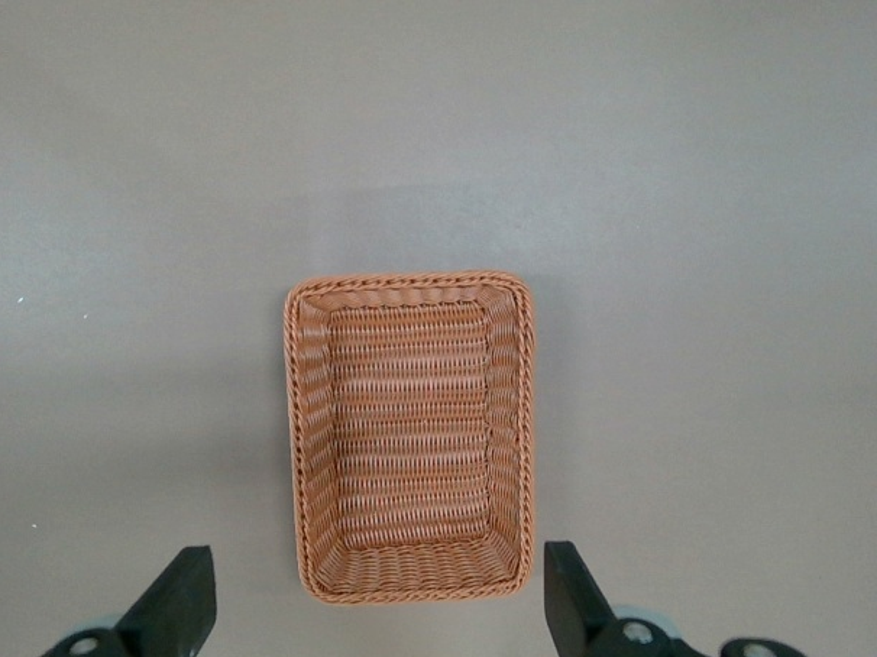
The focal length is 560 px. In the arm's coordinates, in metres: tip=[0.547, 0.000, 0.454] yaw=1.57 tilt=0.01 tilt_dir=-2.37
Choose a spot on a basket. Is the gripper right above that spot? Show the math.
Basket: at (408, 368)
Going straight down, the gripper lands at: (405, 359)
Offset right in the image ≈ 0.003 m
Offset up in the image ≈ -0.010 m
Image right, in the arm's axes = (cos(yaw), sin(yaw)) = (cos(1.57), sin(1.57)) = (0.001, 1.000)
Image up, in the arm's axes = (-sin(yaw), cos(yaw)) = (-1.000, 0.001)
Move = offset right × image right + offset up × image up = 0.003 × (0.001, 1.000) + (-0.010) × (-1.000, 0.001) = (0.010, 0.003) m
Target = tip + move = (0.547, 0.000) + (0.010, 0.003) = (0.557, 0.003) m
Distance to move = √(0.010² + 0.003²) = 0.010 m
Lined up (within 0.02 m)? 0.010 < 0.02, so yes
